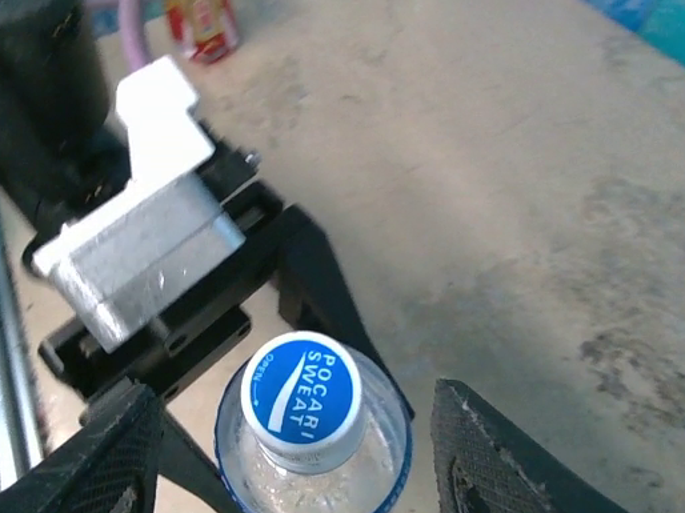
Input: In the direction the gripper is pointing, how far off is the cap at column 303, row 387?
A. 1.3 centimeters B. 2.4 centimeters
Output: B
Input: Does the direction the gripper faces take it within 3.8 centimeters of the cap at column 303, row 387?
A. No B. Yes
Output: B
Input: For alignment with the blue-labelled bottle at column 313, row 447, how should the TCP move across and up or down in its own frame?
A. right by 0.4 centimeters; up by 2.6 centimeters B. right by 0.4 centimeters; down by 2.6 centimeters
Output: B
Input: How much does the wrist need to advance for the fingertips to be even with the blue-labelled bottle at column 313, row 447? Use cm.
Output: 1.3 centimeters
